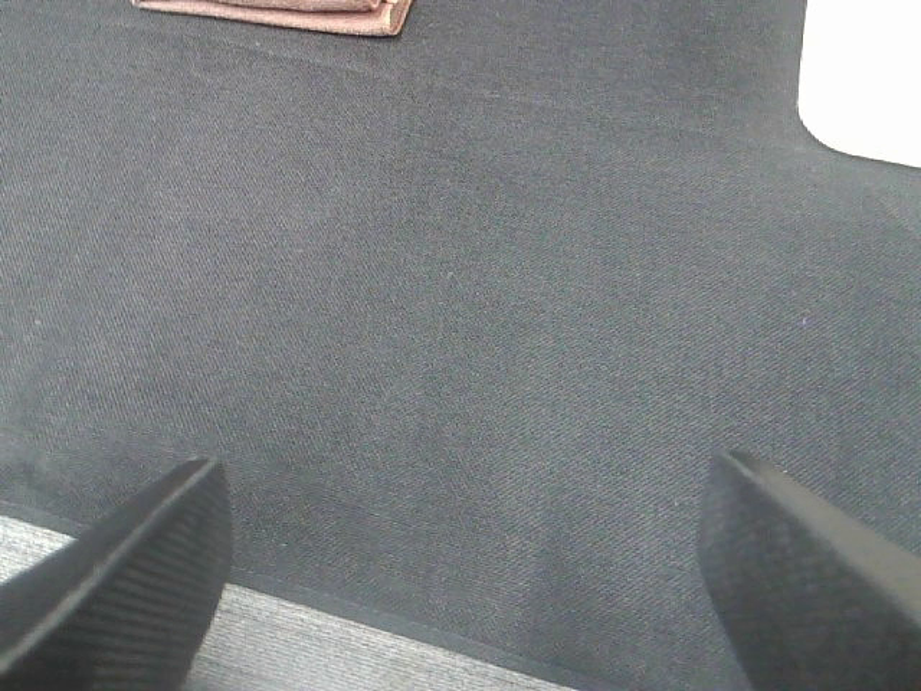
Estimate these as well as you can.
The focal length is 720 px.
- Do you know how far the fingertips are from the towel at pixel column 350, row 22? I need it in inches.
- 14.7 inches
